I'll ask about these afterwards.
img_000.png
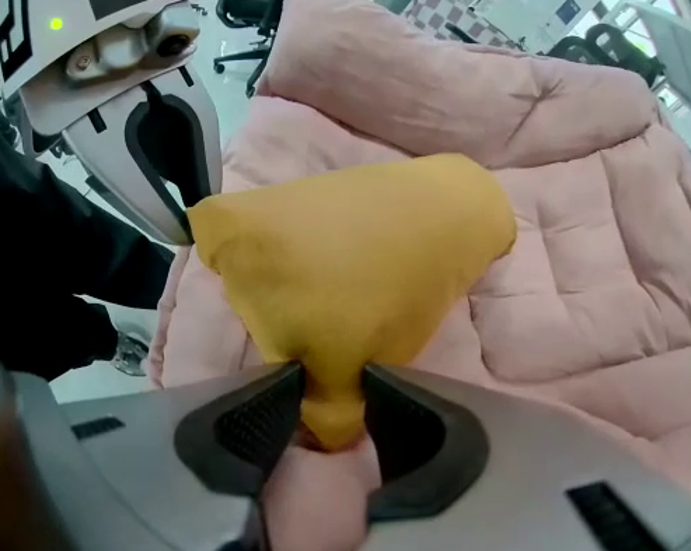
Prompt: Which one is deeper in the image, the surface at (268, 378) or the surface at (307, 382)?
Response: the surface at (307, 382)

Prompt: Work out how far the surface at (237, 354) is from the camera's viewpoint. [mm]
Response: 159 millimetres

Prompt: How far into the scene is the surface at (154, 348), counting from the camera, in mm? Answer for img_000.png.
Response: 146 millimetres

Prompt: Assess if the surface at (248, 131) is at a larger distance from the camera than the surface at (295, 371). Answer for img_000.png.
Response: yes

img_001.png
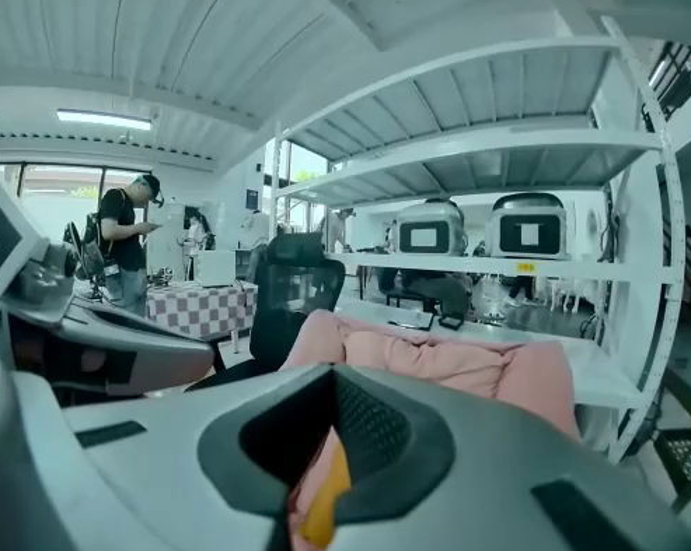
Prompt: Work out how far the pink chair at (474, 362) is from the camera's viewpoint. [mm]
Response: 388 millimetres

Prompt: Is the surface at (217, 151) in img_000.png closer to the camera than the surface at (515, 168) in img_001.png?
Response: yes

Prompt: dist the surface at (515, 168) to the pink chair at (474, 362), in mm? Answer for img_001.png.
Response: 844 millimetres

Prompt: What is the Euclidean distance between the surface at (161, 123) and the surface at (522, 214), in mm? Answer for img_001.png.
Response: 3951 millimetres

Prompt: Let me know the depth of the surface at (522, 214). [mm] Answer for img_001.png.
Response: 644 millimetres

